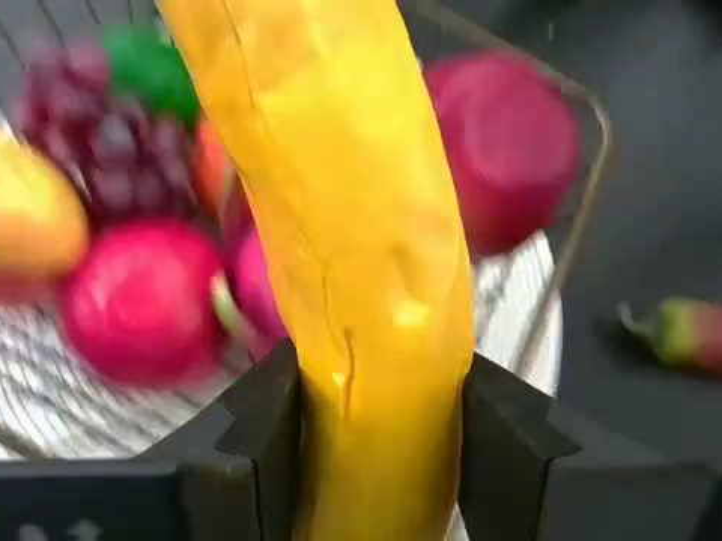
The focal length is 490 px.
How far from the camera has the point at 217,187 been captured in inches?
8.52

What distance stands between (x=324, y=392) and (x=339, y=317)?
0.045ft

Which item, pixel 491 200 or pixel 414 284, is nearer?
pixel 414 284

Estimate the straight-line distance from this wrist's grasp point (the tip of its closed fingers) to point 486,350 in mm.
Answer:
187

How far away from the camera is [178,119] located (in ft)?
0.81

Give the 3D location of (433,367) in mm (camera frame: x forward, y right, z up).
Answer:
(81, 12, -16)

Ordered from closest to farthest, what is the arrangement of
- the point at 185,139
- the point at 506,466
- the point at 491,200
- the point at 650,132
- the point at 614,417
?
the point at 506,466, the point at 491,200, the point at 185,139, the point at 614,417, the point at 650,132

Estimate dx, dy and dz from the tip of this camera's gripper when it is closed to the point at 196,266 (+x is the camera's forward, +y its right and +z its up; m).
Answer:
(0.069, -0.064, 0.021)

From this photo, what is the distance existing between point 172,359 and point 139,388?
0.79 inches

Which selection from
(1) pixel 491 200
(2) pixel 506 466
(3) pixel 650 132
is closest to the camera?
(2) pixel 506 466

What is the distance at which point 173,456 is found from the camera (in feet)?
0.18

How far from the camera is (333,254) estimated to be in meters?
0.08

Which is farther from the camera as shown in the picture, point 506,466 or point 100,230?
point 100,230

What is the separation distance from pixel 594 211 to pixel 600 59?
13.8 cm

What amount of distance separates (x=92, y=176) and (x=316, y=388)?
0.16 meters

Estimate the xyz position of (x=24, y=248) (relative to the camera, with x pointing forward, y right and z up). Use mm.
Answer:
(164, -120, 8)

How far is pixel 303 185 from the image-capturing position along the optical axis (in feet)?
0.25

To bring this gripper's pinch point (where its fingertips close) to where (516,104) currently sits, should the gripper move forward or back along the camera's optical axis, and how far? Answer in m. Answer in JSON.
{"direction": "forward", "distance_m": 0.054}

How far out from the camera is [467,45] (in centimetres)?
36.9

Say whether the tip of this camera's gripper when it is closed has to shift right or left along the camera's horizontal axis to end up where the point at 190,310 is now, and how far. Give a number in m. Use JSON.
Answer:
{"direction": "left", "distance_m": 0.064}

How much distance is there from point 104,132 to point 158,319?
8.8cm

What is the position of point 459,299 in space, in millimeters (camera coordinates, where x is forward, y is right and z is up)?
(83, 16, -5)

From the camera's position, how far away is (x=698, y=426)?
0.30m

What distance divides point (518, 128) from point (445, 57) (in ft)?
0.75

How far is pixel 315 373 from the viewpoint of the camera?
8.2 centimetres

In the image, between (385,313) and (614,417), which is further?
(614,417)

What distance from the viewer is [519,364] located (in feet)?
0.91
